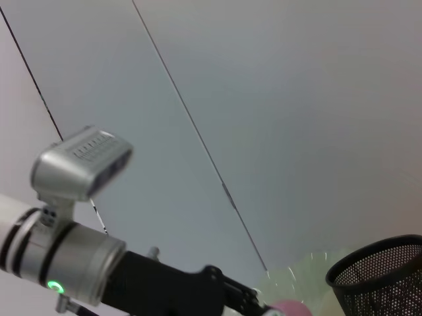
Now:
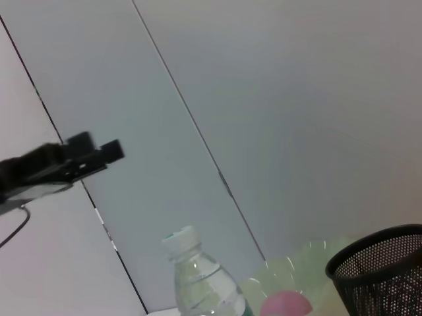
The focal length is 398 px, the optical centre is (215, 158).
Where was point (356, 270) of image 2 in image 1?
[355, 279]
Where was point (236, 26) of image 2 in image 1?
[240, 42]
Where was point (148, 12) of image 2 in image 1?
[155, 27]
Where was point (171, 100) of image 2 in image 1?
[176, 112]
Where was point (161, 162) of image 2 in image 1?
[165, 172]
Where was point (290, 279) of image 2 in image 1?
[291, 289]
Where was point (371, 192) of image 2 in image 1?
[370, 204]
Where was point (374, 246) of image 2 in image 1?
[372, 256]
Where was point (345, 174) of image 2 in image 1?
[345, 186]
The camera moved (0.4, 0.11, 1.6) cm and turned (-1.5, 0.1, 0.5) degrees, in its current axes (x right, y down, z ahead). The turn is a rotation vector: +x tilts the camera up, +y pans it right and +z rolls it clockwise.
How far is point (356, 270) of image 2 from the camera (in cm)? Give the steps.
In image 1: (355, 279)
Lens distortion: small
With the camera's turn undone = (355, 279) rotated by (1.5, -0.1, -0.5) degrees = (354, 266)
Shift in y = 266 − 270 = -4 px, too small to triangulate
Estimated depth ≈ 33.3 cm
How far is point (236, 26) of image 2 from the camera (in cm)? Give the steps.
In image 1: (240, 42)
Lens distortion: small
With the camera's turn undone = (240, 42) rotated by (1.5, -0.1, -0.5) degrees = (238, 30)
Shift in y = 30 − 26 = 4 px, too small to triangulate
Estimated depth ≈ 54.5 cm
